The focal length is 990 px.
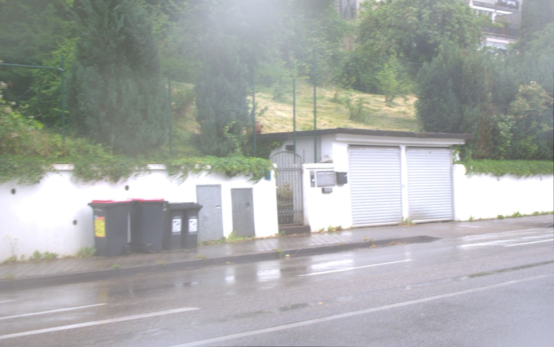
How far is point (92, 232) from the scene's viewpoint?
60.8 ft

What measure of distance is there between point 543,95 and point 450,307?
23626mm

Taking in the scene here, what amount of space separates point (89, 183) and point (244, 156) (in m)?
4.40

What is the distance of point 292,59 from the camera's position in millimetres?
46791

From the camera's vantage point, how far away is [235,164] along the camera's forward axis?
21.4m

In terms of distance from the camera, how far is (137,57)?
66.2ft

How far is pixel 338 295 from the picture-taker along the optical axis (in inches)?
443

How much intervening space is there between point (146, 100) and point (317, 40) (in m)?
28.1

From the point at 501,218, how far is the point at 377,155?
5817mm

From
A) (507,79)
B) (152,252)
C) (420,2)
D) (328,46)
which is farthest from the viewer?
(328,46)

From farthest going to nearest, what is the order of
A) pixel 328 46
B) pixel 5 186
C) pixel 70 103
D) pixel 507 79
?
pixel 328 46
pixel 507 79
pixel 70 103
pixel 5 186

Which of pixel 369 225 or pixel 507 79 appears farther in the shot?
pixel 507 79

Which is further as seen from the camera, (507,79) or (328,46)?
(328,46)

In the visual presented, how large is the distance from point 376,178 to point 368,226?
1.29m

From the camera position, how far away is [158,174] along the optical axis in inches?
785

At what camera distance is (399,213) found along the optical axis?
26714 millimetres

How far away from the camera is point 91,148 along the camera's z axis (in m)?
19.2

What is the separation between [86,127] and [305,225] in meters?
5.74

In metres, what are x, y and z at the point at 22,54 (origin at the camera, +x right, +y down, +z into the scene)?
(-6.55, -2.95, 25.59)

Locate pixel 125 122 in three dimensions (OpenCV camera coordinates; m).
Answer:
(-2.97, -0.94, 19.66)

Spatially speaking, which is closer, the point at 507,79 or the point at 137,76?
the point at 137,76

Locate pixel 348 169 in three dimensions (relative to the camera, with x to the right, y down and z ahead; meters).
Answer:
(1.87, -0.02, 25.10)

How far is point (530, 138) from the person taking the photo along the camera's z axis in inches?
1261
